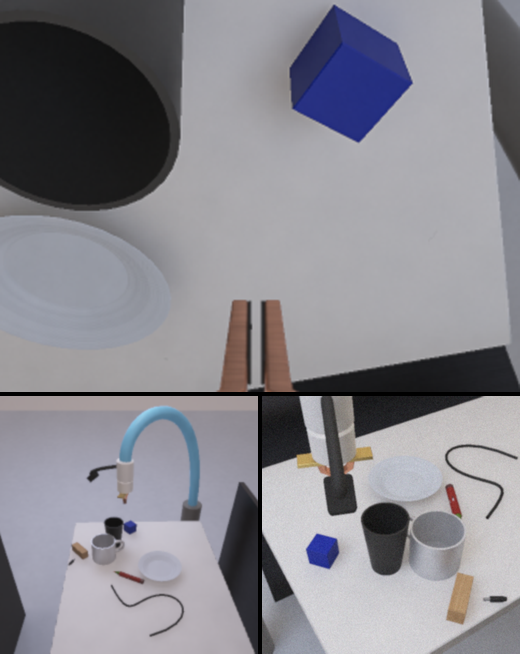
How far is the cube @ (347, 75) from where the picture was taken? Tell me briefly.
Approximately 22.2 cm.

What depth does the camera see the cup @ (70, 85) at? Answer in a sentence.
Its depth is about 21.6 cm.

Range to the point at (458, 42)? Tell me briefly.
Close to 25.2 cm.

Say how much deeper the point at (382, 272) sits than the point at (132, 39). Tell me briefly.
Just about 22.8 cm.

how about the point at (375, 389), is it farther than 30 cm from the camera
yep

